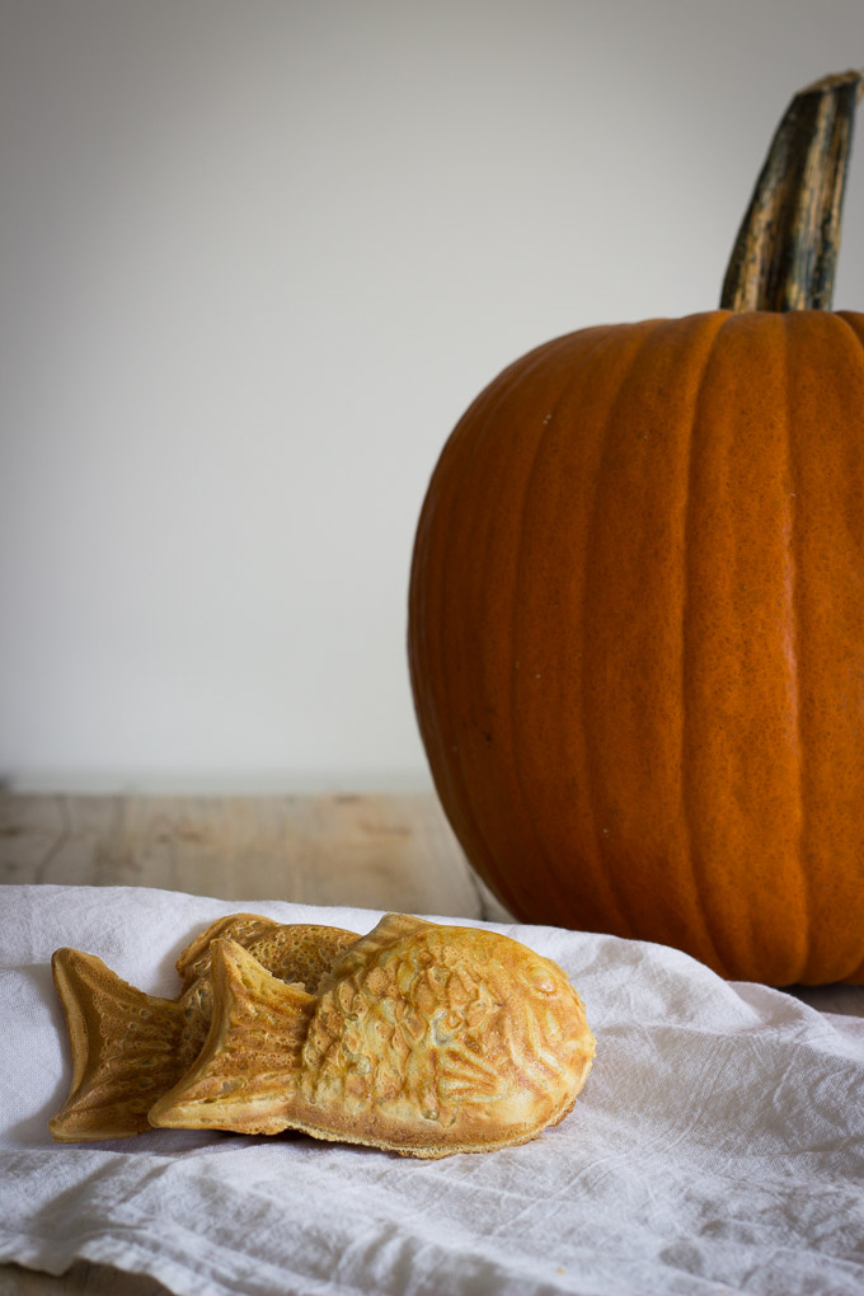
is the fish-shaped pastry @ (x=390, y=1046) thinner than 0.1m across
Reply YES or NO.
YES
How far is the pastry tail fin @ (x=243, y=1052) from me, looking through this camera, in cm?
60.1cm
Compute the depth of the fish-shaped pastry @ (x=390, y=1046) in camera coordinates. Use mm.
606mm
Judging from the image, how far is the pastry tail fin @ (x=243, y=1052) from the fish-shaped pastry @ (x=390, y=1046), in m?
0.045m
